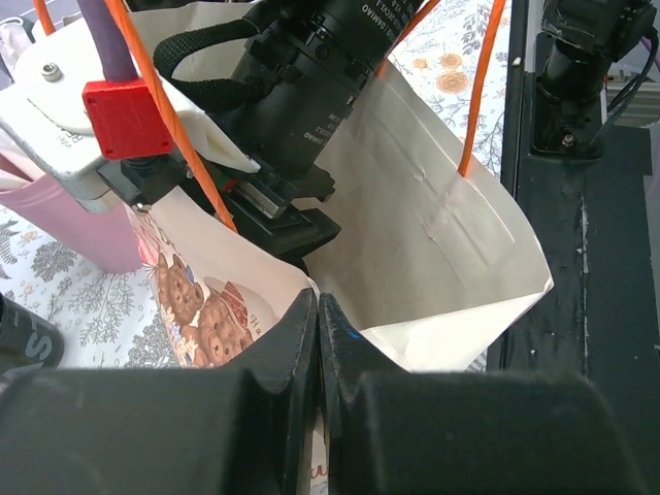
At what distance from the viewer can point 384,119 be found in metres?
0.227

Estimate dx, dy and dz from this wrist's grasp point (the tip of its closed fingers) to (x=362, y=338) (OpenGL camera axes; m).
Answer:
(0.011, -0.003, 0.052)

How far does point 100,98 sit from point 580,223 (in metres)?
0.424

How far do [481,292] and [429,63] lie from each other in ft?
1.417

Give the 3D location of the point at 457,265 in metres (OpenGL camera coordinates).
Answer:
(0.072, -0.008, -0.215)

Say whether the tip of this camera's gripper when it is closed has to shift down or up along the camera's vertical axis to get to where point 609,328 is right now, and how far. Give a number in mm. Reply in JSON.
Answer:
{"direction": "down", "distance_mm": 49}

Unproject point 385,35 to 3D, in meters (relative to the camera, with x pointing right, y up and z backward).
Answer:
(0.028, 0.094, -0.175)

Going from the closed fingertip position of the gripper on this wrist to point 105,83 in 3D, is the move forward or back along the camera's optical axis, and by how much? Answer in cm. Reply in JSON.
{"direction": "back", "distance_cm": 3.2}

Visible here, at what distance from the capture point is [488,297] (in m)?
0.196

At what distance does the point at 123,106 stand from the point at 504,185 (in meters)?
0.405

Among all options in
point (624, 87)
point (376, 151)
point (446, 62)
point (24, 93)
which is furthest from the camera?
point (446, 62)

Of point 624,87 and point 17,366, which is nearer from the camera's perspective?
point 17,366

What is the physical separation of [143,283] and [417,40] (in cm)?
47.8

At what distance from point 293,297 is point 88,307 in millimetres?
385

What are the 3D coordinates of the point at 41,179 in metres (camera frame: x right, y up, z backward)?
(-0.229, 0.058, -0.327)

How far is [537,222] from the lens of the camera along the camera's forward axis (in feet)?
1.321

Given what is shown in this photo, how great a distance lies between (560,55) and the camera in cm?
42.1

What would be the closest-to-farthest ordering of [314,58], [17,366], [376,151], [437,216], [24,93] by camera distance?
[24,93]
[314,58]
[437,216]
[376,151]
[17,366]

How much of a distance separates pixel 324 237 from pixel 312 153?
0.049 metres

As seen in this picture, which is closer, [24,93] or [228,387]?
[228,387]

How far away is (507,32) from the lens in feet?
1.760

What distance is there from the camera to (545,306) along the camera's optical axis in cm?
36.4

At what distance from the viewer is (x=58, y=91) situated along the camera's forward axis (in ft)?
0.410

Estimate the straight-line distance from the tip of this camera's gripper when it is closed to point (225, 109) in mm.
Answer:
94

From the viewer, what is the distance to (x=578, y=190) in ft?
1.350

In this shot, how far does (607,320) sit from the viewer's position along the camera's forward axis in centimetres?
34.8

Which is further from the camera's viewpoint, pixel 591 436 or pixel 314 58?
pixel 314 58
